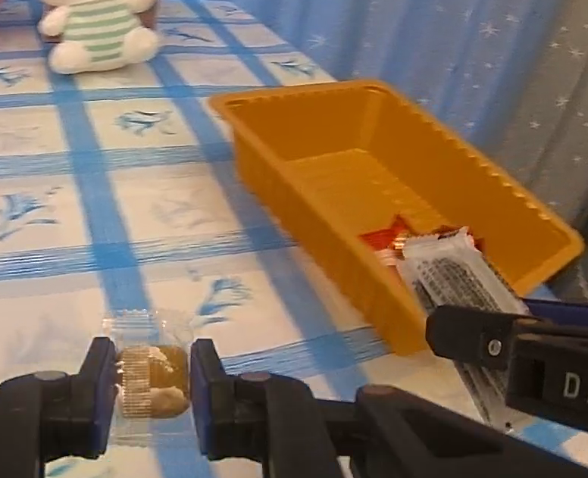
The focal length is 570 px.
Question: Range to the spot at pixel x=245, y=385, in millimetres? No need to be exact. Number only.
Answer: 103

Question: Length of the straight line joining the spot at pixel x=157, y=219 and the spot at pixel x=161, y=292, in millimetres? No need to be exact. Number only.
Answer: 74

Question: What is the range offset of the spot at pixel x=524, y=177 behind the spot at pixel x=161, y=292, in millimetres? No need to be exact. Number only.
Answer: 934

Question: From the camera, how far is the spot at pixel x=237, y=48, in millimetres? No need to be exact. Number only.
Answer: 704

